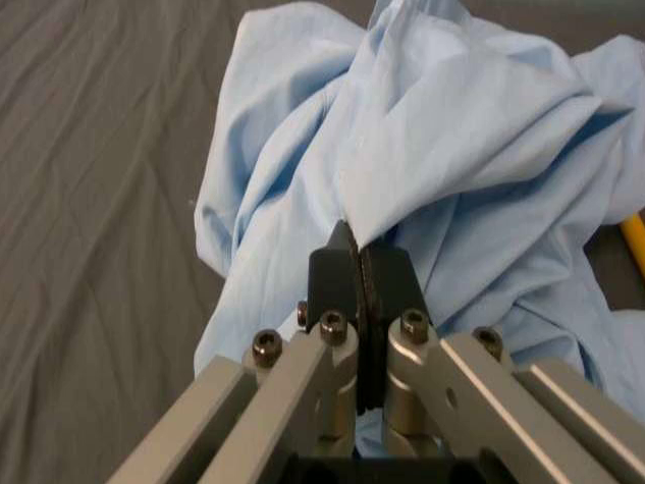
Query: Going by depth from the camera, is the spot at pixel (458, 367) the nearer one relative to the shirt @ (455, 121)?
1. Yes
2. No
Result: 1
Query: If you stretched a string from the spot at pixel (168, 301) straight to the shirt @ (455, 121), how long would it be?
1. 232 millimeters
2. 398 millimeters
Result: 1
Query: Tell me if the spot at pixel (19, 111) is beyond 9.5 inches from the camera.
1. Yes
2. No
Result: 1
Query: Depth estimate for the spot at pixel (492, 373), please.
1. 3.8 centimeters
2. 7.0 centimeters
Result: 2
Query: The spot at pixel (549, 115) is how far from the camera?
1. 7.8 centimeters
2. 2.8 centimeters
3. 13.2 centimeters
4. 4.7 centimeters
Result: 3
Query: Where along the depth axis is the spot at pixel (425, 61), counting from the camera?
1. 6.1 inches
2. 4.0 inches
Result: 1
